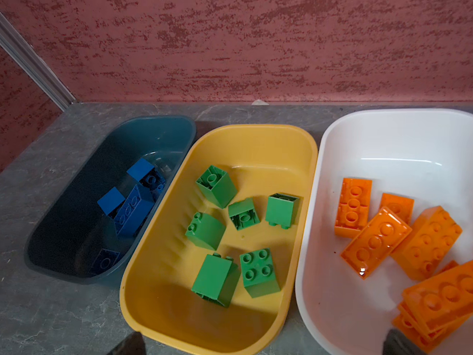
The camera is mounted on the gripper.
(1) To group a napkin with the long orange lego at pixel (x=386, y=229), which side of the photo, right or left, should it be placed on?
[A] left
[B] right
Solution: [B] right
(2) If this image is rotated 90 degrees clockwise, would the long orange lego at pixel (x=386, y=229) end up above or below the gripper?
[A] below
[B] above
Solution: [A] below
